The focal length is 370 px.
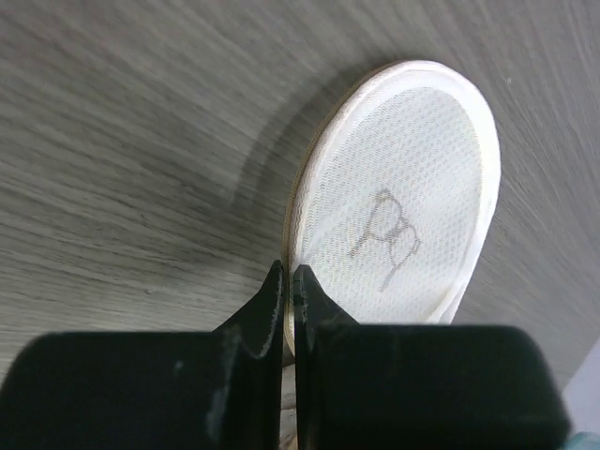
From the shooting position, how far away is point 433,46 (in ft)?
0.547

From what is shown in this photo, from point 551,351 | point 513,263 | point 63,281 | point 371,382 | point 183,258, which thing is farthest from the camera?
point 551,351

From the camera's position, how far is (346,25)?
0.140 m

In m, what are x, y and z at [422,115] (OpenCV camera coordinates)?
(0.057, -0.052, 0.172)

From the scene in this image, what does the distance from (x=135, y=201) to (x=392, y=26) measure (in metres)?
0.122

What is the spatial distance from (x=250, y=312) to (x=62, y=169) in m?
0.071

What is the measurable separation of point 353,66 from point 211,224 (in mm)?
85

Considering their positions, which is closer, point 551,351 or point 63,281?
point 63,281

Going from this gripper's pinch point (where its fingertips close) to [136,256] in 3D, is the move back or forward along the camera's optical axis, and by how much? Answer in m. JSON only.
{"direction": "back", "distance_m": 0.019}

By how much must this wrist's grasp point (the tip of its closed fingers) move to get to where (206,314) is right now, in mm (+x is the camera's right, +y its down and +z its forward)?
(-37, 19, 7)

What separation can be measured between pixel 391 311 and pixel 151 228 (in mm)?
144

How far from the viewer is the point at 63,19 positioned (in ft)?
0.314

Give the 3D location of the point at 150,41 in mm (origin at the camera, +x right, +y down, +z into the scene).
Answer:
(-45, -55, 108)

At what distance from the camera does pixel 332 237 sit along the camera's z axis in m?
0.170

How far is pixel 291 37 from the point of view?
5.12 inches

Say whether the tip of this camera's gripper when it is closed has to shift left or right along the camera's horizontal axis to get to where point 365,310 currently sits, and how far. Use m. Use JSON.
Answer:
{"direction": "right", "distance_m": 0.039}

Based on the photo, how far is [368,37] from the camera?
147 millimetres

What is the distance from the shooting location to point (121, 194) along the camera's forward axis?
120mm

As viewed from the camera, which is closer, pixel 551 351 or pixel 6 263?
pixel 6 263

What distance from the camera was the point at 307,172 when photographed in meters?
0.149

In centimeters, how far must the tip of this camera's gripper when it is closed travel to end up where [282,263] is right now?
0.6

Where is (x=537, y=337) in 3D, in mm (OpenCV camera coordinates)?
(264, 122, 405)

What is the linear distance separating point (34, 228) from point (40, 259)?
11 mm

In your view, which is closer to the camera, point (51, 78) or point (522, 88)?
point (51, 78)

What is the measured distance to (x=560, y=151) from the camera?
27.0 cm

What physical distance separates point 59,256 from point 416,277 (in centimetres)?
17.7

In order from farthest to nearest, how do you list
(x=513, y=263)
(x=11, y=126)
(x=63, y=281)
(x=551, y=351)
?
(x=551, y=351) > (x=513, y=263) > (x=63, y=281) > (x=11, y=126)
